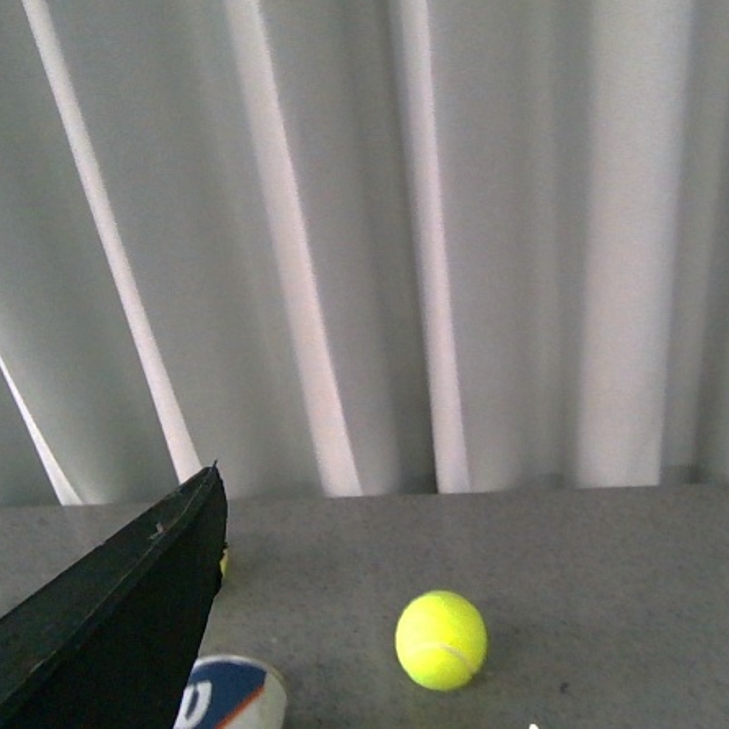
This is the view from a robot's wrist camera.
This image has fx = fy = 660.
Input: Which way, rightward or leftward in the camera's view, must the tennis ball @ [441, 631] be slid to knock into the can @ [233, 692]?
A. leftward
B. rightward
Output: A
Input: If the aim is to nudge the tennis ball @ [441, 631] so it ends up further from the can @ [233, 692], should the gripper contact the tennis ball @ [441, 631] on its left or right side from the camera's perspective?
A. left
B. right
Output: A
